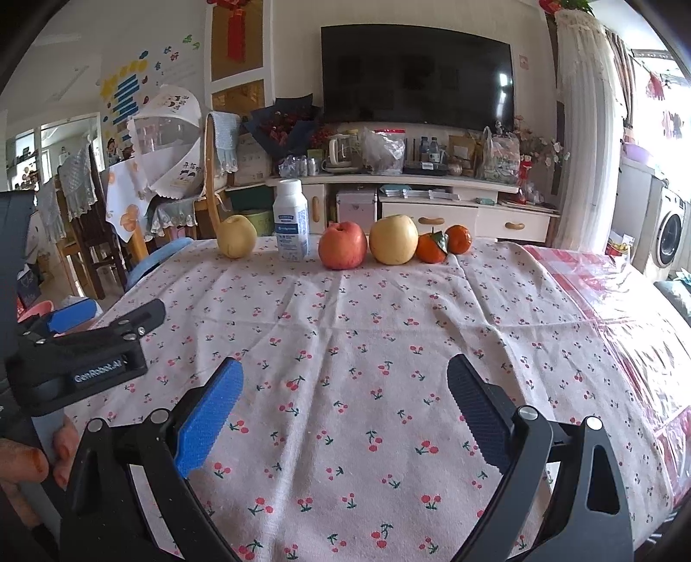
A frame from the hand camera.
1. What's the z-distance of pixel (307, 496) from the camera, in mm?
138 millimeters
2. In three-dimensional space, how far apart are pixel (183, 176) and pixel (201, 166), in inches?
4.6 inches
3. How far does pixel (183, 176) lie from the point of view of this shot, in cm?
113.8 centimeters
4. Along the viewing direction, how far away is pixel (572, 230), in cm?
118.0 centimeters
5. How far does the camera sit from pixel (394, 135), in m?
1.221 meters
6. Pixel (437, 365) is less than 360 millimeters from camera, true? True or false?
True
